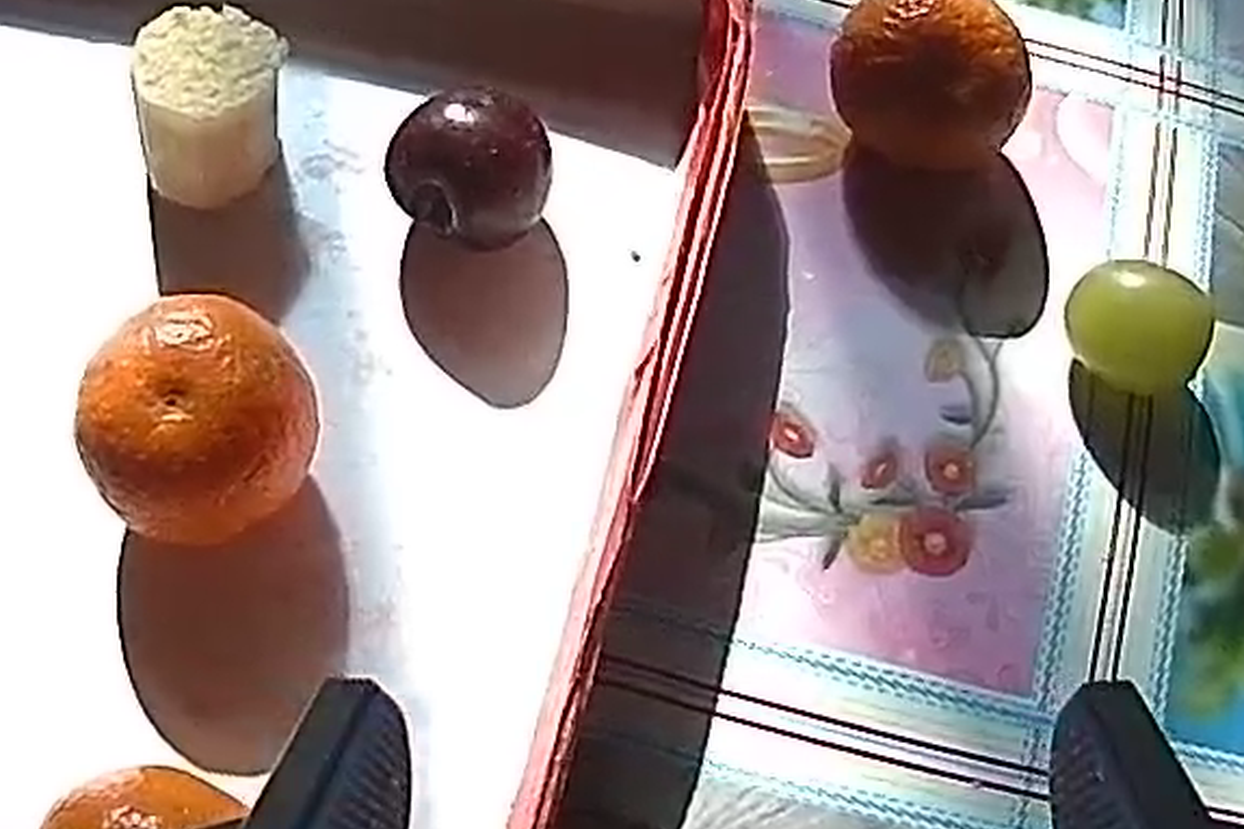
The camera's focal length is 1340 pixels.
Suppose the dark plum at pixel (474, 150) stays put and the orange at pixel (197, 412) is blown away from it. Would the orange at pixel (197, 412) drift to the right in the photo? no
To push the orange at pixel (197, 412) off the nearer of the photo's left and right edges, which side of it do I poke, right or left? right
In a selfie-style mirrored version of this photo, is the green grape at pixel (1134, 314) on the right side? no
If the green grape at pixel (1134, 314) and the dark plum were both pushed leftward across the camera's view, which of the green grape at pixel (1134, 314) or the dark plum would be in the lead? the dark plum
